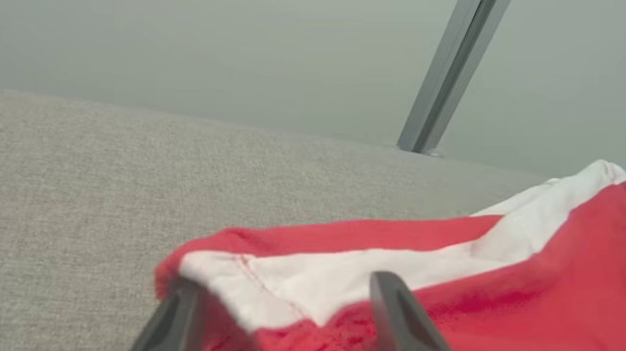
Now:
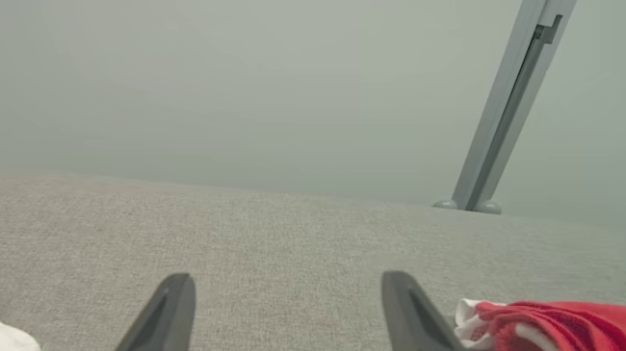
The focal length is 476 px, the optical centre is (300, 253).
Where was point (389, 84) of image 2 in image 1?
[338, 6]
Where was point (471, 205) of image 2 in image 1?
[417, 150]
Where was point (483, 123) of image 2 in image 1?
[436, 62]
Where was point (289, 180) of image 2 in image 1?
[220, 112]
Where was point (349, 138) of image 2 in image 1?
[290, 68]
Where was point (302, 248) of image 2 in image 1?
[236, 186]
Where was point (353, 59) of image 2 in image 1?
out of view
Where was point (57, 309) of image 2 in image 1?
out of view
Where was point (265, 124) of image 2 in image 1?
[192, 42]
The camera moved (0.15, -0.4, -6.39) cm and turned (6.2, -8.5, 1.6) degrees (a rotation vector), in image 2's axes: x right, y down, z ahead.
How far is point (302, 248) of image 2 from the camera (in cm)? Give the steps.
Same point in image 1: (236, 186)
Lens distortion: small
With the camera's turn undone = (236, 186) rotated by (-6.2, 8.5, -1.6) degrees = (306, 239)
Shift in y = 239 - 248 = -9 px, too small to triangulate
Depth by eye ≈ 30.3 cm
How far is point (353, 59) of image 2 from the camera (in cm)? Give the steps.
Same point in image 1: out of view, so can't triangulate
Depth by eye ≈ 58.8 cm
